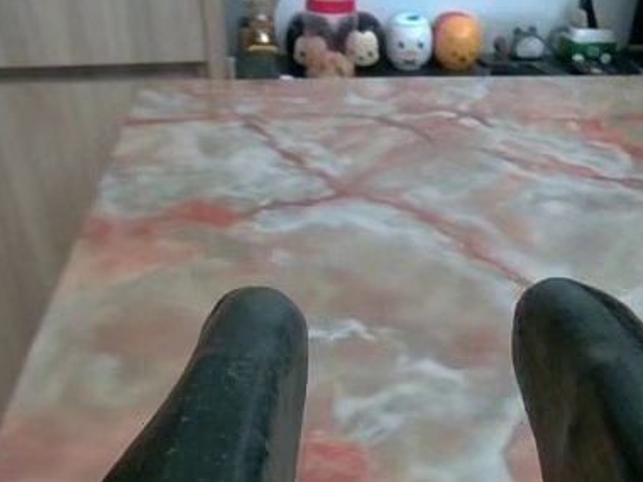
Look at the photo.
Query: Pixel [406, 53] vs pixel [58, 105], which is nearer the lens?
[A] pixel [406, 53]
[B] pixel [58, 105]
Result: B
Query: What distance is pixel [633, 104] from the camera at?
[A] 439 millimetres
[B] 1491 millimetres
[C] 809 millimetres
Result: C
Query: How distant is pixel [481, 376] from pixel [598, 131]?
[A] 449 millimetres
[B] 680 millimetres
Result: A
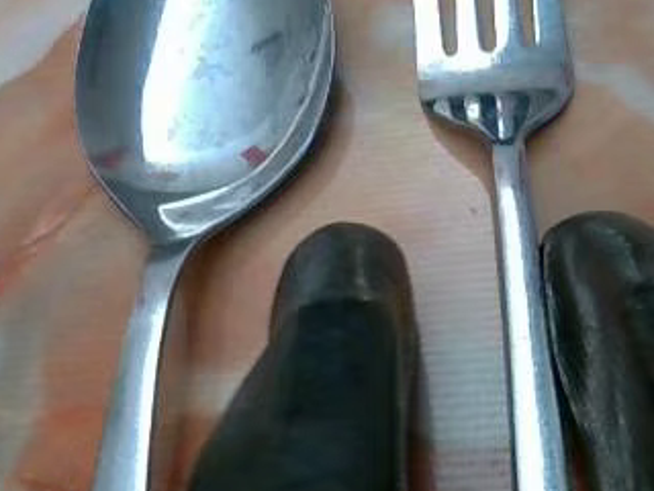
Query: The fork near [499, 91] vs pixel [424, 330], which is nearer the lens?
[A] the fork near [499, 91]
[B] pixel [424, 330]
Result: B
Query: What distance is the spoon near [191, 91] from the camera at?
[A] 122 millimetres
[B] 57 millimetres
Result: A
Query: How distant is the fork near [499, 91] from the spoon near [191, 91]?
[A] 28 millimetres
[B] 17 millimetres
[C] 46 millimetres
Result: C
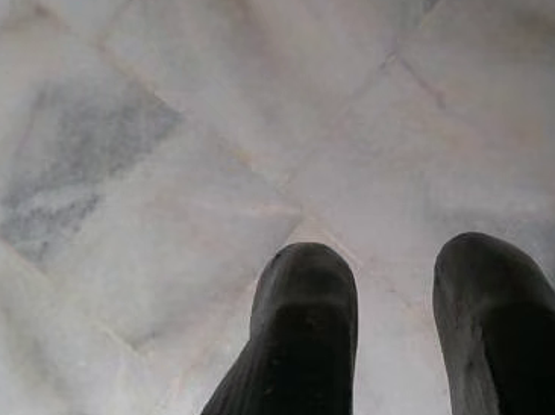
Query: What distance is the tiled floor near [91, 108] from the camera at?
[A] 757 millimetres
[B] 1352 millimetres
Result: A
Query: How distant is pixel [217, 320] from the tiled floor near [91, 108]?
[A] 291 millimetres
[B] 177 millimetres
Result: A
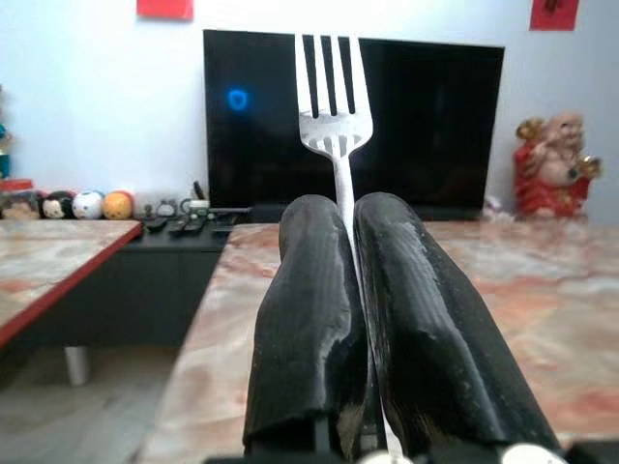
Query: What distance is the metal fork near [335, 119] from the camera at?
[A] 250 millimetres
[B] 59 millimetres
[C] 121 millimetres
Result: C
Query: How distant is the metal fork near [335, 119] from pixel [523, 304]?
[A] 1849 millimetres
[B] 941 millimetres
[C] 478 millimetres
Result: C
